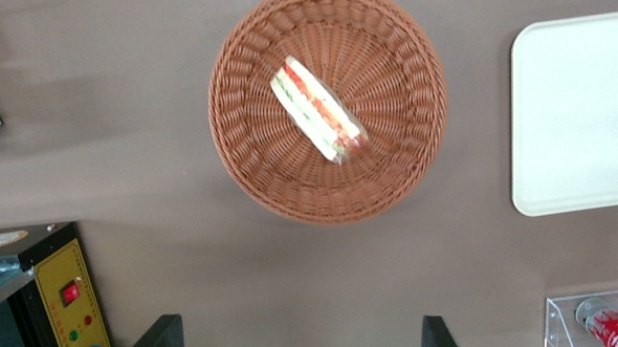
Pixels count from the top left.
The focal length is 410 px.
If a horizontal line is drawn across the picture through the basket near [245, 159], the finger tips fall below it.
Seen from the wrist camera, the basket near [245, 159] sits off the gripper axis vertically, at 3.2 centimetres up.
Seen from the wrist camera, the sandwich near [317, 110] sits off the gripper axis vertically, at 9.3 centimetres up.
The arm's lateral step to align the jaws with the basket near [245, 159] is 10.4 centimetres left.
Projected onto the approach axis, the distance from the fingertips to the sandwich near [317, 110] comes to 31.5 centimetres.
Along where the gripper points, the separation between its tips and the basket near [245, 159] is 38.2 centimetres.
